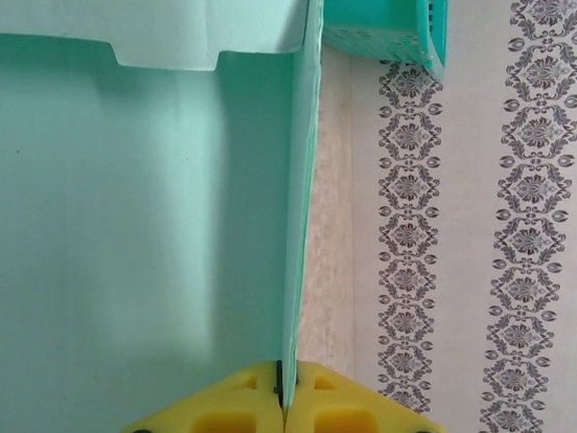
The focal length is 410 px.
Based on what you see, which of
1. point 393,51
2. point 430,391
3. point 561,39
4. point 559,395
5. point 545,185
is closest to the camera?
point 393,51

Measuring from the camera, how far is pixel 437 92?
46.4 centimetres

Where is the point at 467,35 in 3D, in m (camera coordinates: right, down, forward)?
(0.190, -0.192, 0.441)

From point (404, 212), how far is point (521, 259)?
0.14 meters

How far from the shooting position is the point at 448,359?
1.725 ft

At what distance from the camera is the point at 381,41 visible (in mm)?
303

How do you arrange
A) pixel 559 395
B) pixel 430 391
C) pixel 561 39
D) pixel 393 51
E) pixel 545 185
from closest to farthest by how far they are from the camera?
pixel 393 51
pixel 561 39
pixel 545 185
pixel 559 395
pixel 430 391

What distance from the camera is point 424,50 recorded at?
24.8cm

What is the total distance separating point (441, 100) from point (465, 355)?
0.31 meters

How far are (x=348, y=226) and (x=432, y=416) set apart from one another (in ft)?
0.95

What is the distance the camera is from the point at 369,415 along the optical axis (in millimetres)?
68

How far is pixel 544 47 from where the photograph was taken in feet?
1.38

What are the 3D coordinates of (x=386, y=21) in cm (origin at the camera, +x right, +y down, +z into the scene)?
(5.8, -11.6, 24.9)

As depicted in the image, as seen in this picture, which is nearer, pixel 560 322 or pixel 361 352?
pixel 560 322

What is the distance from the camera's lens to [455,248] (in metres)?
0.49

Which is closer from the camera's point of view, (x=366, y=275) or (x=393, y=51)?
(x=393, y=51)

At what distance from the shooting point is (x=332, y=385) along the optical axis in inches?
3.06

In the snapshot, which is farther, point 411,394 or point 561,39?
point 411,394

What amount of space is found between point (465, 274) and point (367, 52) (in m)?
0.28

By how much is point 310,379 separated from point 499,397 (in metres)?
0.54

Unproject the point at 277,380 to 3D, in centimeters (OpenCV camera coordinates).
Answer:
(-0.2, 3.2, 7.9)

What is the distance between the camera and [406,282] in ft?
1.72

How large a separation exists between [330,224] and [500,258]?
209 millimetres
